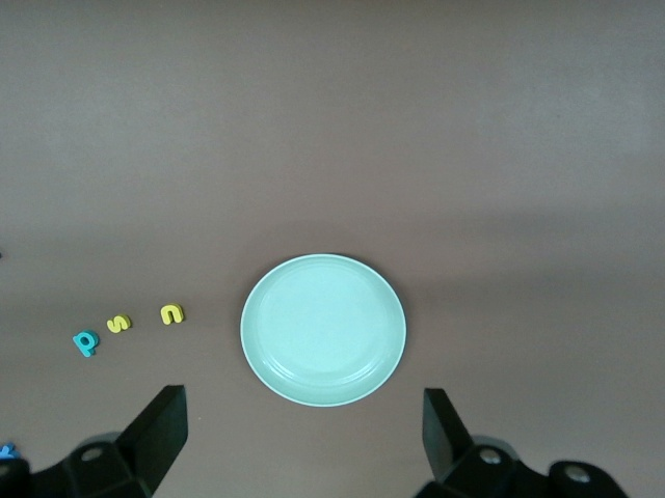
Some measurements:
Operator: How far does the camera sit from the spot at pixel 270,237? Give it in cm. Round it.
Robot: approximately 48 cm
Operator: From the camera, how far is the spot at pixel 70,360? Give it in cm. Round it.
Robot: approximately 52 cm
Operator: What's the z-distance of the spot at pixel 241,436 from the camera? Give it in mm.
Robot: approximately 542 mm
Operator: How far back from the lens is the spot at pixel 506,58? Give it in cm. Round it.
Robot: approximately 44 cm
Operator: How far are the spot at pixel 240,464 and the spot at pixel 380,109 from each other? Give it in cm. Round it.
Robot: approximately 50 cm
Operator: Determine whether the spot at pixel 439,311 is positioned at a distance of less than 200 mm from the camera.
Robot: no
